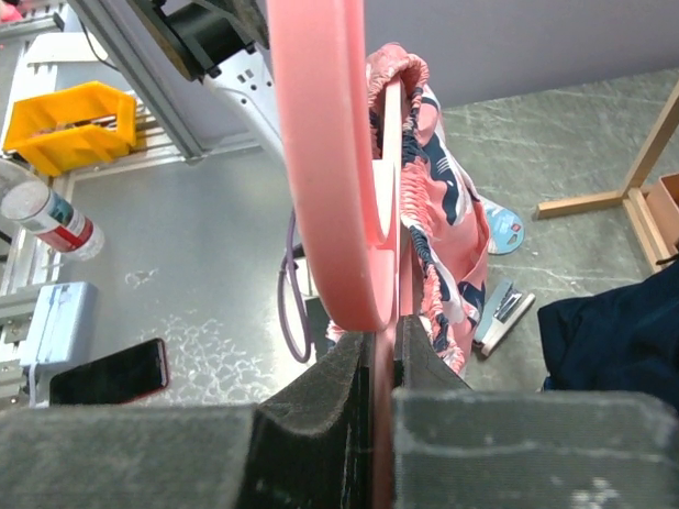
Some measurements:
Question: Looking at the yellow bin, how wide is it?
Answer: 5.4 inches.

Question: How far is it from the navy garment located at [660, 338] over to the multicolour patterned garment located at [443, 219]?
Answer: 9.4 inches.

